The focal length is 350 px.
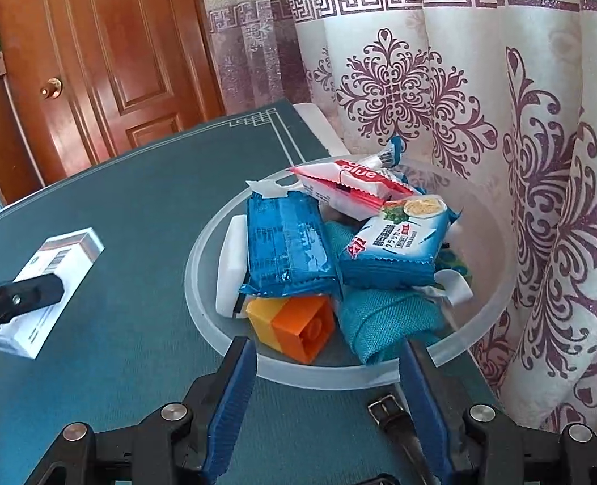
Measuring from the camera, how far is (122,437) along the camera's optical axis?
0.070 metres

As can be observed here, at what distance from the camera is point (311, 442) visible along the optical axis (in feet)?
0.525

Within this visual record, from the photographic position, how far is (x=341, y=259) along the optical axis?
0.557 ft

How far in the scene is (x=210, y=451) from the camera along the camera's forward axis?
0.067m

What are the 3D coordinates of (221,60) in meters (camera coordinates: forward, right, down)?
(0.612, -0.158, -0.359)

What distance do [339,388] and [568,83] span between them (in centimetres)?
16.5

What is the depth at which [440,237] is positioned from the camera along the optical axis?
0.170m

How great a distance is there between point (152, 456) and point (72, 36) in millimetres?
1252

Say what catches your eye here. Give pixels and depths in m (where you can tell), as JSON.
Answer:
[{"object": "tray", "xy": [212, 317], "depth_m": 0.203}, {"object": "orange-yellow block", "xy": [297, 329], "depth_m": 0.181}, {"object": "wristwatch", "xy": [430, 482]}, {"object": "red glue packet", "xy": [354, 190], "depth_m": 0.211}, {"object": "teal cloth", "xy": [382, 323], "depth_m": 0.154}]

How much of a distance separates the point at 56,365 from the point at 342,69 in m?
0.400

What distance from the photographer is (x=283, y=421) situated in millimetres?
173

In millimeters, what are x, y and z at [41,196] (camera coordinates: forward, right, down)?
(565, -528, -96)

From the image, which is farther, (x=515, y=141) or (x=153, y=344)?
(x=153, y=344)

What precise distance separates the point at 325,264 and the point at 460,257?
10.7cm

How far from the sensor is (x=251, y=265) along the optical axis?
18.5cm

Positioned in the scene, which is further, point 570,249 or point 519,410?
point 519,410

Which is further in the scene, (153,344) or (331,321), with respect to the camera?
(153,344)

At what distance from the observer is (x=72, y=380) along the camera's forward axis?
215 millimetres
